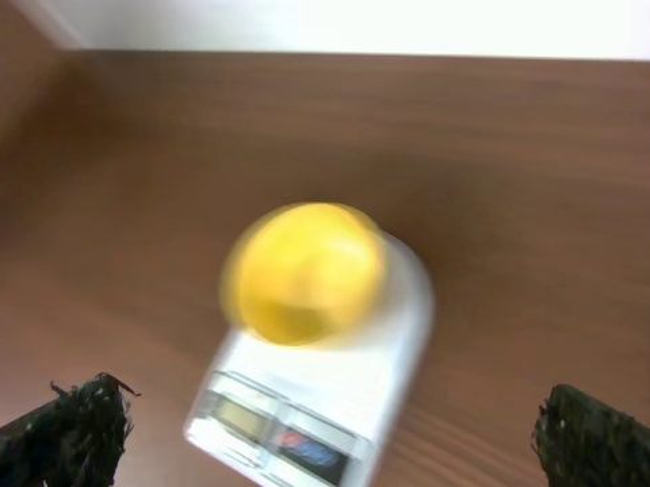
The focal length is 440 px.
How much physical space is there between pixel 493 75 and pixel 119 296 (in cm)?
47.8

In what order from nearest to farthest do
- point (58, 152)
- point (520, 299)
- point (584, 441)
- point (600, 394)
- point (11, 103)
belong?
1. point (584, 441)
2. point (600, 394)
3. point (520, 299)
4. point (58, 152)
5. point (11, 103)

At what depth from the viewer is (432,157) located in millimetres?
440

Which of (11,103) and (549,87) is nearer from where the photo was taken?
(549,87)

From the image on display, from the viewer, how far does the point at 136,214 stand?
0.56 m

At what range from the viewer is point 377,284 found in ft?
1.14

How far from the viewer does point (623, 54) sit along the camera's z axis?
42.3cm

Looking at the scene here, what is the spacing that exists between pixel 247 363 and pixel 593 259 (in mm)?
293

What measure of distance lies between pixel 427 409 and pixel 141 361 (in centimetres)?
28.4

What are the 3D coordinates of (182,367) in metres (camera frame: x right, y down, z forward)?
(-0.136, 0.118, 0.423)

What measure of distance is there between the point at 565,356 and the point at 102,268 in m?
0.49

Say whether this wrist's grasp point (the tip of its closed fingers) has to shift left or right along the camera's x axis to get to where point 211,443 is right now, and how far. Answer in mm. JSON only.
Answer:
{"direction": "left", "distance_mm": 94}

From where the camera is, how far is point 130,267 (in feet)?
1.69

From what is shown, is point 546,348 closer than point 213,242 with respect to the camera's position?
Yes

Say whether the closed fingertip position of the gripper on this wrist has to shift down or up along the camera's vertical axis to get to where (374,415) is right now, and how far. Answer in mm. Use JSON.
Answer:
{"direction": "down", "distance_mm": 91}

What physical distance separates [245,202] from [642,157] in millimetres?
386

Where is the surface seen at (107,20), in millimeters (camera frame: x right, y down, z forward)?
(-373, -383, 759)

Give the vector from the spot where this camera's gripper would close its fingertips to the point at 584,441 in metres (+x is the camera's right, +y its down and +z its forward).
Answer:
(0.045, 0.002, -0.016)

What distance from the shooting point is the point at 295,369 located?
0.35 m

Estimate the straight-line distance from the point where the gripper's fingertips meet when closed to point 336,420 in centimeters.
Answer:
25.0

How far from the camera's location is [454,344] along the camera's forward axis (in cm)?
34.3

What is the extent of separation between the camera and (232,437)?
35.4 centimetres

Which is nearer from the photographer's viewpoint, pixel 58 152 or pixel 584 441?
pixel 584 441

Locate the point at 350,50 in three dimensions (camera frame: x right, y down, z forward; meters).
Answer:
(0.033, -0.253, 0.573)

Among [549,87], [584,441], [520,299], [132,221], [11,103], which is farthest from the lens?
[11,103]

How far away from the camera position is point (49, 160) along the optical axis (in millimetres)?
698

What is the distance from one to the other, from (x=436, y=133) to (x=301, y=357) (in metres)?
0.27
